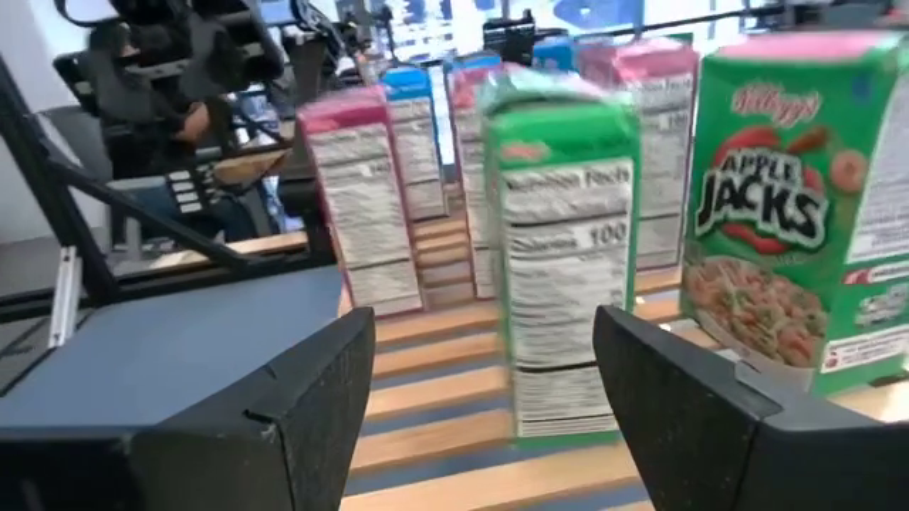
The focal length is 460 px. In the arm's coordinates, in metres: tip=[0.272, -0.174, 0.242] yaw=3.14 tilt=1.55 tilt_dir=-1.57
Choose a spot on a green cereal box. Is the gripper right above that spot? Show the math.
Green cereal box: at (797, 271)
Where the gripper would land: below the image
Error right in the image ≈ 0.105 m
Error up in the image ≈ 0.045 m
Image right, in the arm's axes = (cos(yaw), sin(yaw)) = (cos(3.14), sin(3.14)) = (-1.000, 0.002)
Image up, in the arm's axes = (-sin(yaw), cos(yaw)) = (-0.002, -1.000)
Move = error right · image right + error up · image up = 0.105 · (-1.000, 0.002) + 0.045 · (-0.002, -1.000) = (-0.105, -0.045) m
New position = tip + move = (0.272, -0.174) + (-0.105, -0.045) = (0.167, -0.219) m
Length of the move = √((-0.105)² + (-0.045)²) = 0.114 m
Lined up (within 0.02 m)? 0.114 ≥ 0.02, so no
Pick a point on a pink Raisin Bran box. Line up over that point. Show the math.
Pink Raisin Bran box: at (345, 121)
Where the gripper would land: below the image
Error right in the image ≈ -0.057 m
Error up in the image ≈ 0.132 m
Image right, in the arm's axes = (cos(yaw), sin(yaw)) = (cos(3.14), sin(3.14)) = (-1.000, 0.002)
Image up, in the arm's axes = (-sin(yaw), cos(yaw)) = (-0.002, -1.000)
Move = error right · image right + error up · image up = -0.057 · (-1.000, 0.002) + 0.132 · (-0.002, -1.000) = (0.057, -0.132) m
New position = tip + move = (0.272, -0.174) + (0.057, -0.132) = (0.329, -0.306) m
Length of the move = √(0.057² + (-0.132)²) = 0.144 m
Lined up already (within 0.02 m)? 0.144 ≥ 0.02, so no
